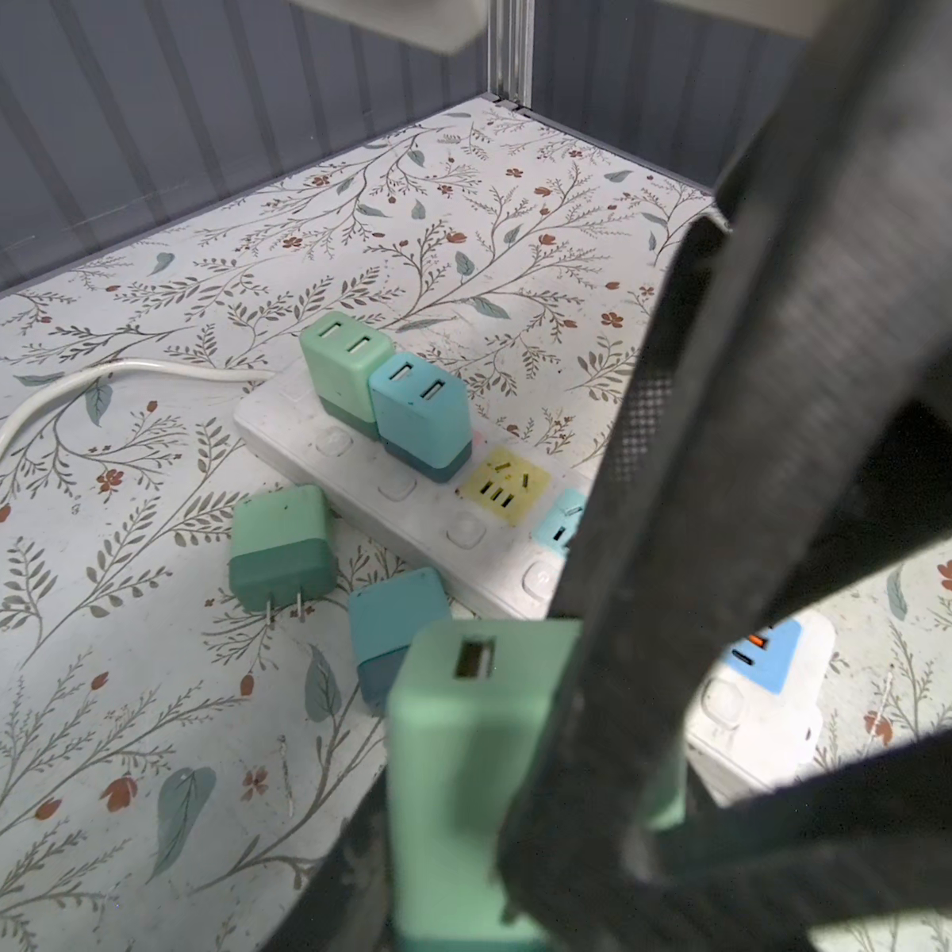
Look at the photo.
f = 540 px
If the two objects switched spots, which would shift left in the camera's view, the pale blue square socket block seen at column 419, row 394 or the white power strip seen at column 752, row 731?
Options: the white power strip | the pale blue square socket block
the white power strip
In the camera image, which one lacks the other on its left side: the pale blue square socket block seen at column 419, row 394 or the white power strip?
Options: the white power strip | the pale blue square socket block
the pale blue square socket block
